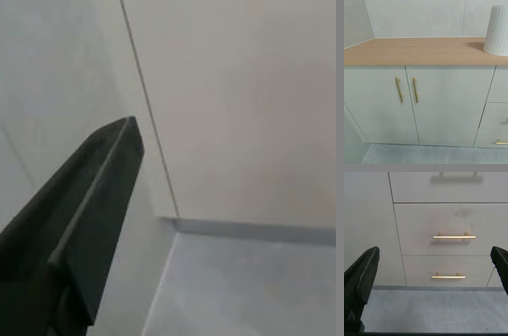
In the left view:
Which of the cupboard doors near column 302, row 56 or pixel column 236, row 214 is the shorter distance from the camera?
cupboard doors near column 302, row 56
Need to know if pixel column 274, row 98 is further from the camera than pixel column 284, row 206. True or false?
false
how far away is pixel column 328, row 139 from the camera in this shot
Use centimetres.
61.9
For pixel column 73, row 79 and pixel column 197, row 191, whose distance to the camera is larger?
pixel column 197, row 191
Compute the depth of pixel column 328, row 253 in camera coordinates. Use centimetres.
83.3
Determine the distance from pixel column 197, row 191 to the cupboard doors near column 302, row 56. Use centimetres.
29.1
